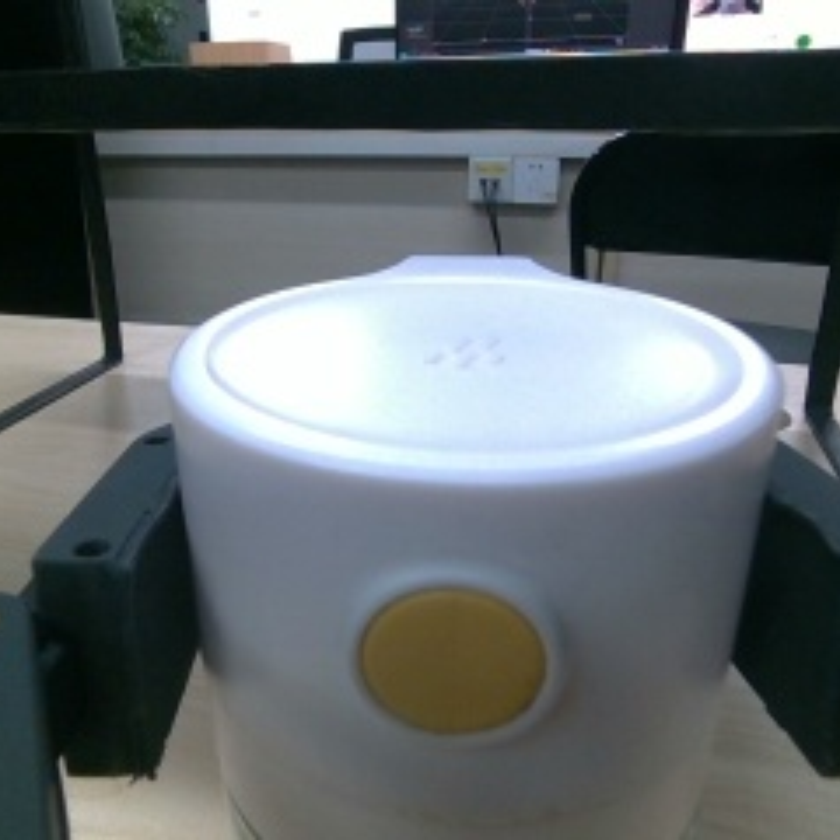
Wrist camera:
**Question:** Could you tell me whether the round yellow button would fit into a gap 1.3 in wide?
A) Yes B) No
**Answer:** A

